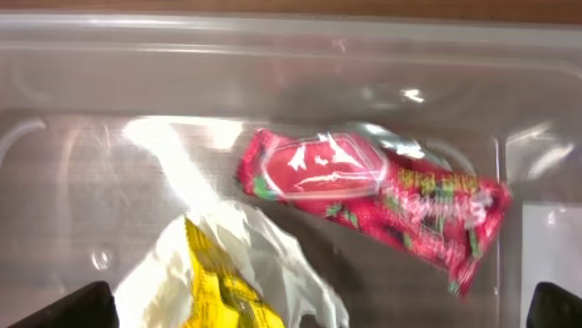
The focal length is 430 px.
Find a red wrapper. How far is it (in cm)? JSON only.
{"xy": [425, 208], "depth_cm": 19.0}
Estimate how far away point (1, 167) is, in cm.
24.7
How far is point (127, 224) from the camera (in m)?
0.23
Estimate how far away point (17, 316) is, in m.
0.23
